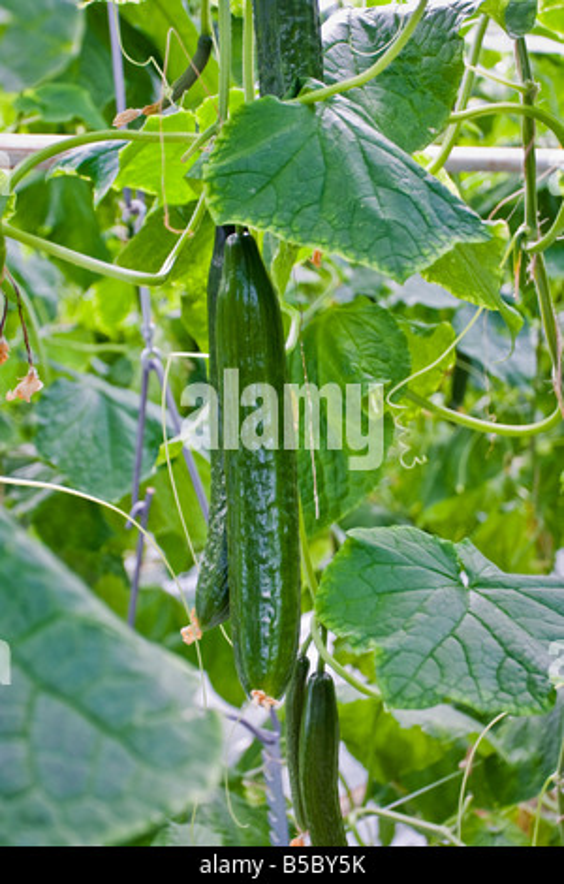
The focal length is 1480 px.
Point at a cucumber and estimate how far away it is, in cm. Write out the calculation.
Position in the image: (258, 478)
Edges: (243, 234), (269, 696)
Span in the image = √((269 - 243)² + (696 - 234)²) = 463 px
True span ≈ 29.8 cm
Distance from the camera = focal length × true span / span in the image = 1480 × 29.8 / 463 = 95.3 cm
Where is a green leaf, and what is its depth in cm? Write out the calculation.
Position in the image: (331, 189)
Edges: (219, 143), (485, 237)
Span in the image = √((485 - 219)² + (237 - 143)²) = 282 px
True span ≈ 17.1 cm
Distance from the camera = focal length × true span / span in the image = 1480 × 17.1 / 282 = 89.7 cm
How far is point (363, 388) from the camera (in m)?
1.207
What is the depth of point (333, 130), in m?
0.920
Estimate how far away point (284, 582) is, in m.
0.957
